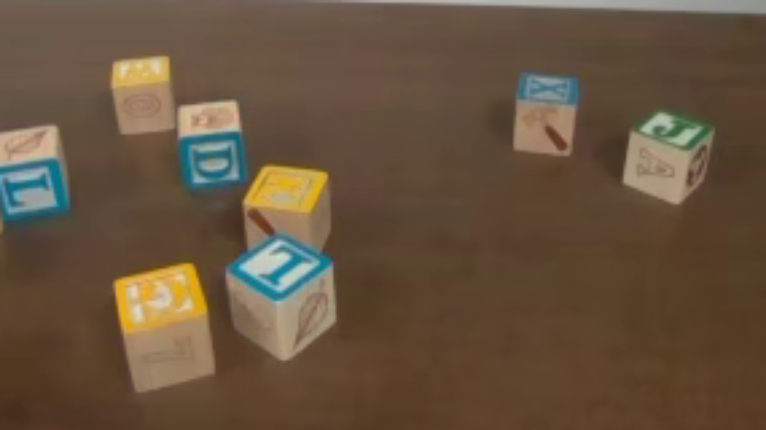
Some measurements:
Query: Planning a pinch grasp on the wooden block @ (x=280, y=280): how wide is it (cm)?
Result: 4.6 centimeters.
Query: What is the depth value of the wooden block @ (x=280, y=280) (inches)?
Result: 13.0 inches.
